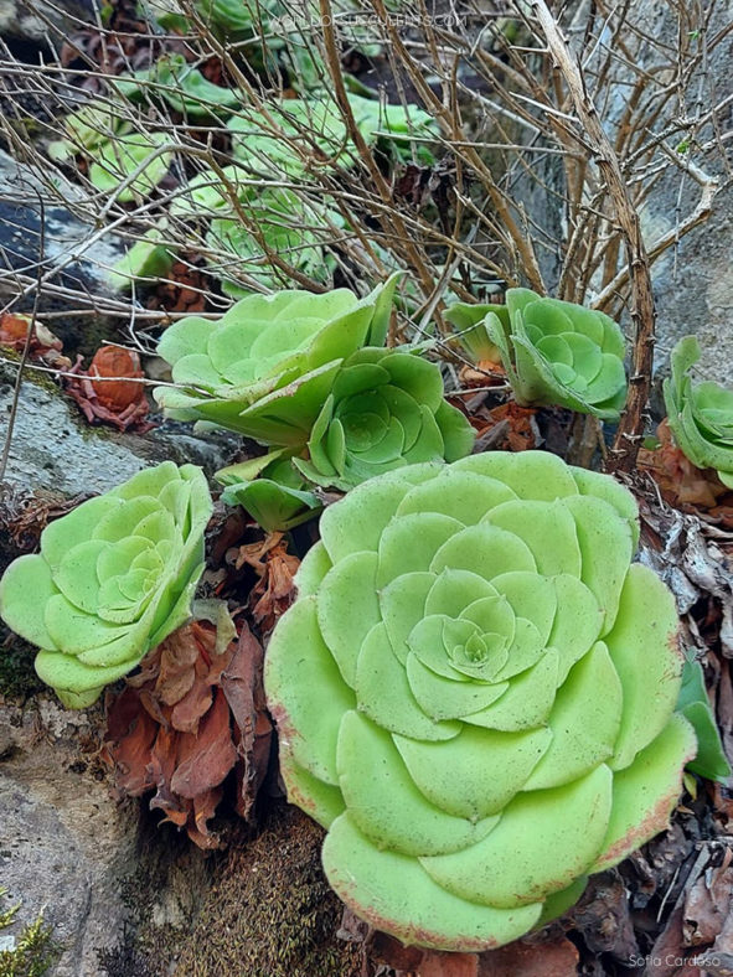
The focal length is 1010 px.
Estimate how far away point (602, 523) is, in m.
0.51
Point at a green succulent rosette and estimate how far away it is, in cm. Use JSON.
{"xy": [478, 693], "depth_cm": 49.5}
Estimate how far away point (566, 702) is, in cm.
48.5
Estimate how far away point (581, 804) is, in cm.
45.5
